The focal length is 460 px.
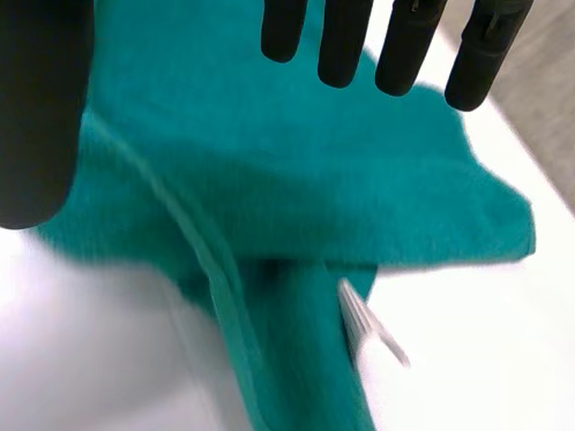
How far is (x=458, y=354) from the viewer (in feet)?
0.923

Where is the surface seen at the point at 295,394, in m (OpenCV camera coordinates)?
(0.003, 0.076, 0.194)

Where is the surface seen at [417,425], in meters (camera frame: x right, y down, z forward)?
(0.066, 0.107, 0.236)

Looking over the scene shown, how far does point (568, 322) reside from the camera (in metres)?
0.390

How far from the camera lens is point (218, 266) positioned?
19.6cm

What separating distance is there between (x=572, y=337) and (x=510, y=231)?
3.90 inches

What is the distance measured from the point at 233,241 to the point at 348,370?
0.079 metres

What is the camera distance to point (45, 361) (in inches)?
6.20

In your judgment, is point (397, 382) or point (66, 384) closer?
point (66, 384)

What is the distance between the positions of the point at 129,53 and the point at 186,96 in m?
0.036

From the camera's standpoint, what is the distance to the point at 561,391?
0.329m

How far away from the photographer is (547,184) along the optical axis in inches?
22.01

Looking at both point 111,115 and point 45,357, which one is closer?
point 45,357

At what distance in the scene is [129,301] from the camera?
18.0 centimetres

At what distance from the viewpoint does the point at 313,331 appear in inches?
8.14

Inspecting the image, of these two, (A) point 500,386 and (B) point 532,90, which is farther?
(B) point 532,90

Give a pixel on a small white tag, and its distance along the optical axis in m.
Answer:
[371,330], 0.233 m

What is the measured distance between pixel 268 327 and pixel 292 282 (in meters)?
0.025
